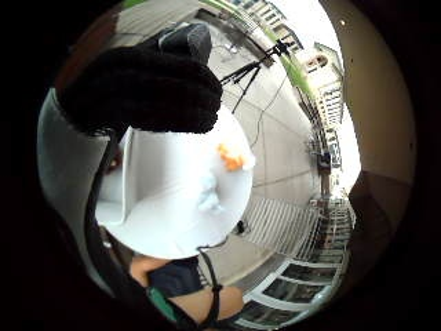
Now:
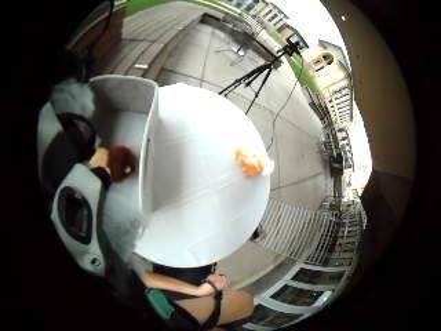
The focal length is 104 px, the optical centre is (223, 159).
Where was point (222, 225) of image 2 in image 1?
[204, 217]
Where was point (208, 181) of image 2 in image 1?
[190, 173]
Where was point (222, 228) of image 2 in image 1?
[204, 220]
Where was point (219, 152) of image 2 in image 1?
[201, 146]
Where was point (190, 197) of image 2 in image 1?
[172, 189]
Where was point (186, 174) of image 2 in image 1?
[168, 166]
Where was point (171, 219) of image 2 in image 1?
[154, 210]
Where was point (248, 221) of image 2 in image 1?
[230, 214]
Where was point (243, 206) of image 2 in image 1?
[224, 199]
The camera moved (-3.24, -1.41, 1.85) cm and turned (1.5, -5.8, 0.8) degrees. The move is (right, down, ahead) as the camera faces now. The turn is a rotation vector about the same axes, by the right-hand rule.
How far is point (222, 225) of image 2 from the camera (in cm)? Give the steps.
Same point in image 1: (204, 217)
Lens distortion: too large to triangulate
Estimated depth ~ 37.8 cm
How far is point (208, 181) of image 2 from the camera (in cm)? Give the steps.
Same point in image 1: (190, 173)
Lens distortion: small
Corrected for the turn = (190, 173) rotated by (-1.5, 5.8, -0.8) degrees = (201, 176)
Parallax in x = 201 - 208 = -7 px, too small to triangulate
Estimated depth ~ 38.3 cm
